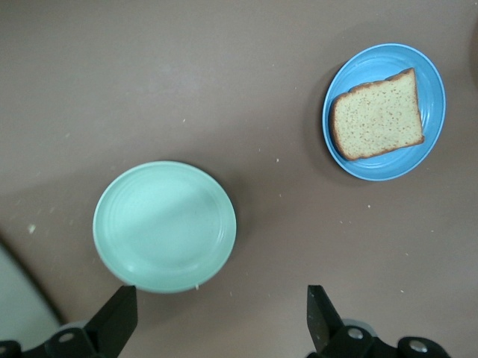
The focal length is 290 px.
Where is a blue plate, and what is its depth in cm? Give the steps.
Pixel: (381, 61)
Endpoints: (352, 174), (415, 49)
Size in pixels = sqrt((415 - 352)**2 + (174 - 49)**2) = 140 px
Physical size ~ 19.9 cm
Depth = focal length * physical size / size in pixels = 290 * 19.9 / 140 = 41.2 cm
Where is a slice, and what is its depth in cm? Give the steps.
Pixel: (376, 119)
Endpoints: (367, 83), (386, 152)
Size in pixels = sqrt((386 - 367)**2 + (152 - 83)**2) = 72 px
Physical size ~ 10.7 cm
Depth = focal length * physical size / size in pixels = 290 * 10.7 / 72 = 43.1 cm
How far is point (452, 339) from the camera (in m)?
0.579
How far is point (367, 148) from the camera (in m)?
0.430
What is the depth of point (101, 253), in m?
0.402
